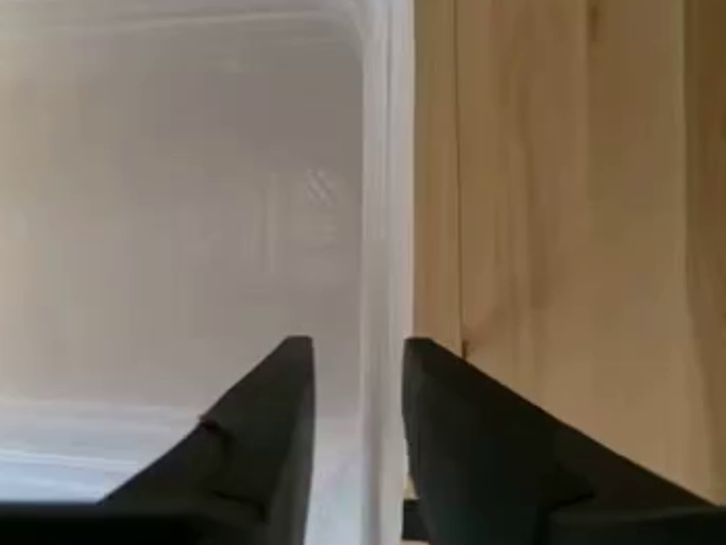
<question>Quick check: how far is point (458, 273) from point (508, 11)?
[a] 7.8 centimetres
[b] 4.5 centimetres
[c] 13.4 centimetres
[d] 2.6 centimetres</question>
<answer>c</answer>
<question>Which one's nearer, point (714, 300) or point (211, 491)?
[a] point (714, 300)
[b] point (211, 491)</question>
<answer>b</answer>
<question>Where along the depth axis is point (265, 419), counting from the camera?
[a] 7.5 centimetres
[b] 3.7 centimetres</question>
<answer>a</answer>
<question>Guess how far point (419, 215) is from the lens.
[a] 35.1 centimetres
[b] 8.2 centimetres
[c] 21.6 centimetres
[d] 13.3 centimetres</question>
<answer>a</answer>
<question>Next, the distance between point (419, 215) and point (211, 491).
[a] 59.9 centimetres
[b] 14.9 centimetres
[c] 120.2 centimetres
[d] 29.8 centimetres</question>
<answer>d</answer>
